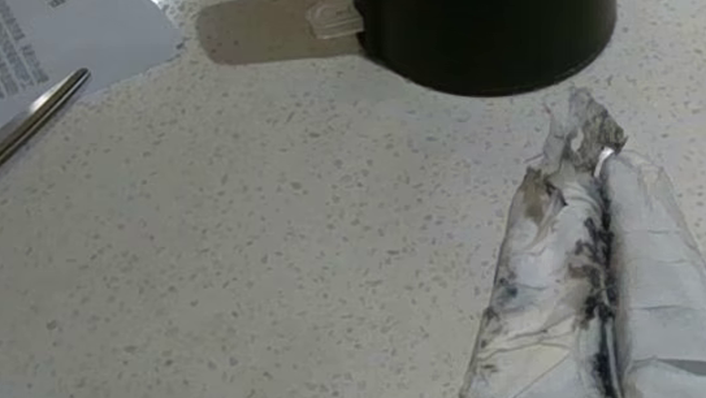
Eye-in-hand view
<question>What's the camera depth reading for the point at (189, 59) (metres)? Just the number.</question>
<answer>0.479</answer>
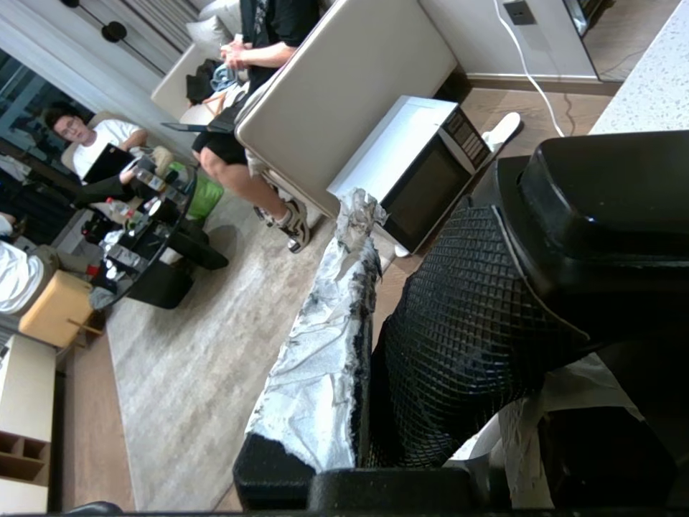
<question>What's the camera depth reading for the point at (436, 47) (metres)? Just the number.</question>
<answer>1.888</answer>
